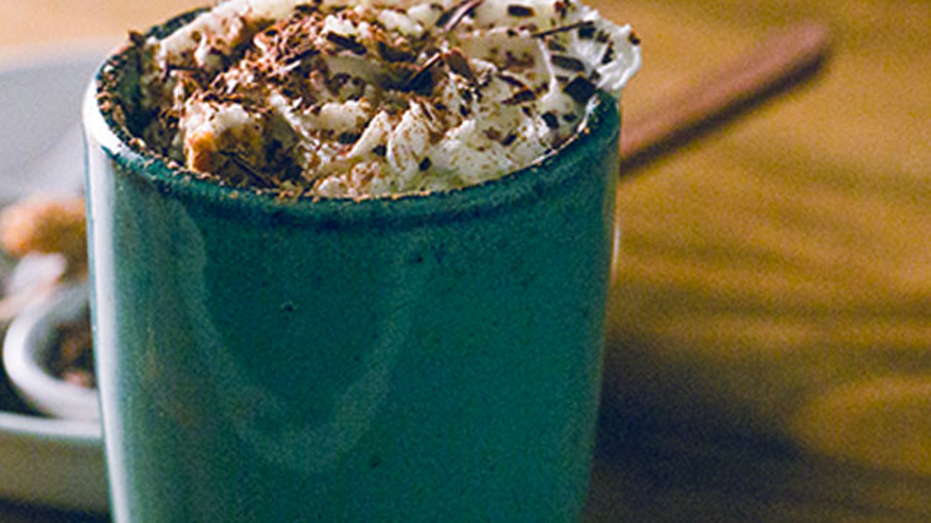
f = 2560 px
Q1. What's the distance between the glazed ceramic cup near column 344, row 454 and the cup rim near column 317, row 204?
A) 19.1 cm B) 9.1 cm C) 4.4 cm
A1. C)

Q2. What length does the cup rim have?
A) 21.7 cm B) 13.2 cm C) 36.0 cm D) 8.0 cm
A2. D)

